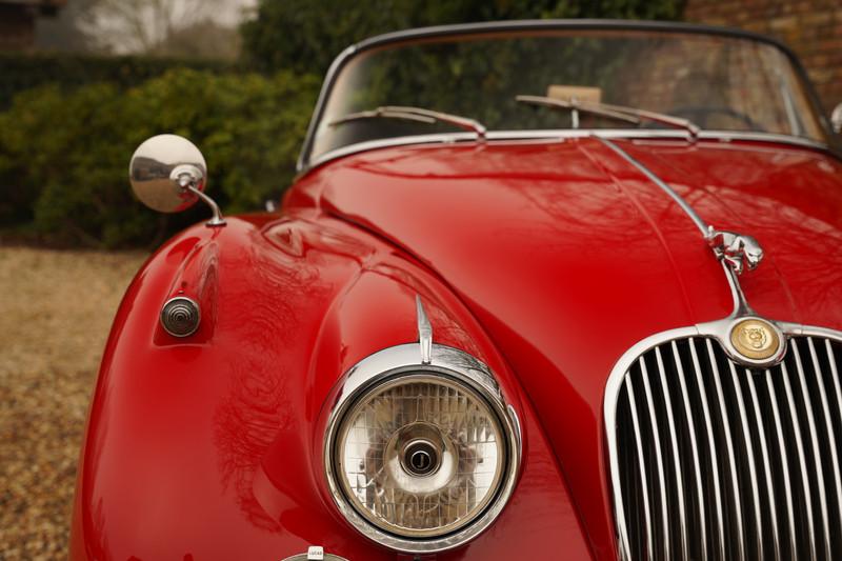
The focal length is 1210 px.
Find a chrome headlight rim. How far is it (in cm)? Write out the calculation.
Location: (441, 368)
Endpoints: (412, 343), (437, 552)
Size in pixels = √((437 − 412)² + (552 − 343)²) = 210 px
Physical size ≈ 23.6 cm
Distance from the camera = focal length × physical size ÷ size in pixels = 1210 × 23.6 ÷ 210 = 136.0 cm
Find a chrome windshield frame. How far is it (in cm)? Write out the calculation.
Location: (548, 23)
Endpoints: (325, 78), (801, 65)
Size in pixels = √((801 − 325)² + (78 − 65)²) = 476 px
Physical size ≈ 97.8 cm
Distance from the camera = focal length × physical size ÷ size in pixels = 1210 × 97.8 ÷ 476 = 248.6 cm
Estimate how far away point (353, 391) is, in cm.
135.6
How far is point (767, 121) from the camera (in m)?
2.405
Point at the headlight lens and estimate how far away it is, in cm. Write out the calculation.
Location: (421, 455)
Endpoints: (337, 463), (505, 446)
Size in pixels = √((505 − 337)² + (463 − 446)²) = 169 px
Physical size ≈ 19.0 cm
Distance from the camera = focal length × physical size ÷ size in pixels = 1210 × 19.0 ÷ 169 = 136.0 cm
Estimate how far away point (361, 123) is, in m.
2.361
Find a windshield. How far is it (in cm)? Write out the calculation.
Location: (565, 76)
Endpoints: (329, 93), (797, 80)
Size in pixels = √((797 − 329)² + (93 − 80)²) = 468 px
Physical size ≈ 94.8 cm
Distance from the camera = focal length × physical size ÷ size in pixels = 1210 × 94.8 ÷ 468 = 245.1 cm
